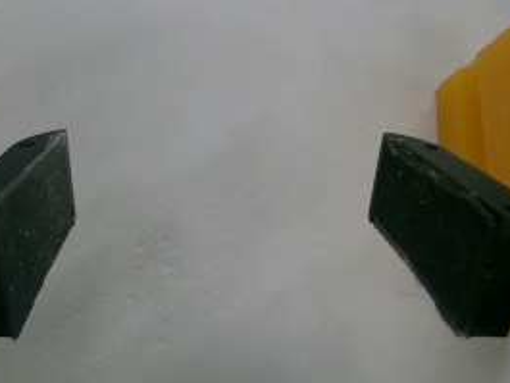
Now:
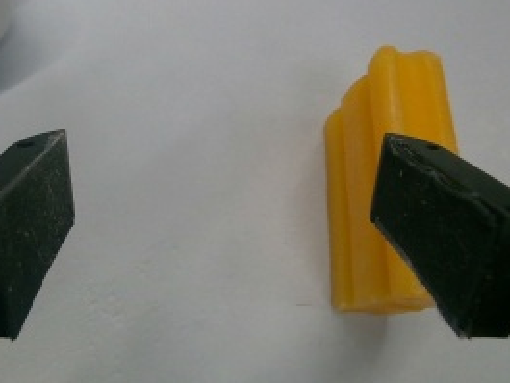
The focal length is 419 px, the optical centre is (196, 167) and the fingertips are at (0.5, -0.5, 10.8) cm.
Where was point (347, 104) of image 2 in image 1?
[488, 58]
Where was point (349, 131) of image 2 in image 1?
[493, 88]
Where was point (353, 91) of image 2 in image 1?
[506, 39]
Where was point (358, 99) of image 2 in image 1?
out of view
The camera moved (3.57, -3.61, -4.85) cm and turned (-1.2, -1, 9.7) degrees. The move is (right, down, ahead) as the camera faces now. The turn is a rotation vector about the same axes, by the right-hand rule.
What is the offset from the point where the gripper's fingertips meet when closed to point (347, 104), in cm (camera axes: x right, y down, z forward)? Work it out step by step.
Match in image 1: (488, 58)
Lens distortion: small
With the camera's turn undone = (488, 58) rotated by (1.2, 1, -9.7) degrees = (477, -2)
Disparity in x = 477 - 347 = 130 px
Pixels from centre = 477 - 196 = 281 px
Depth = (focal length * move right - pixels from centre * move ahead) / disparity = (419 * 3.57 - 281 * (-4.85)) / 130 = (1495.83 - (-1362.85)) / 130 = 2858.68 / 130 = 22.0 cm
Right of the camera = (x - centre x) * depth / focal length = (347 - 196) * 22.0 / 419 = 7.9 cm
Down from the camera = (y - centre y) * depth / focal length = (104 - 167) * 22.0 / 419 = -3.3 cm
From the fingertips = (right, down, depth) - fingertips = (7.9, -3.3, 22.0) - (0.5, -0.5, 10.8) = (7.4, -2.8, 11.2) cm
Between the fingers? no
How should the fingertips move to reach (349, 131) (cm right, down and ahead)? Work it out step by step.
Match in image 1: (493, 88)
Lens distortion: small
With the camera's turn undone = (493, 88) rotated by (1.2, 1, -9.7) degrees = (487, 27)
Disparity in x = 487 - 349 = 138 px
Pixels from centre = 487 - 196 = 291 px
Depth = (focal length * move right - pixels from centre * move ahead) / disparity = (419 * 3.57 - 291 * (-4.85)) / 138 = (1495.83 - (-1411.35)) / 138 = 2907.18 / 138 = 21.1 cm
Right of the camera = (x - centre x) * depth / focal length = (349 - 196) * 21.1 / 419 = 7.7 cm
Down from the camera = (y - centre y) * depth / focal length = (131 - 167) * 21.1 / 419 = -1.8 cm
From the fingertips = (right, down, depth) - fingertips = (7.7, -1.8, 21.1) - (0.5, -0.5, 10.8) = (7.2, -1.3, 10.3) cm
Between the fingers? no
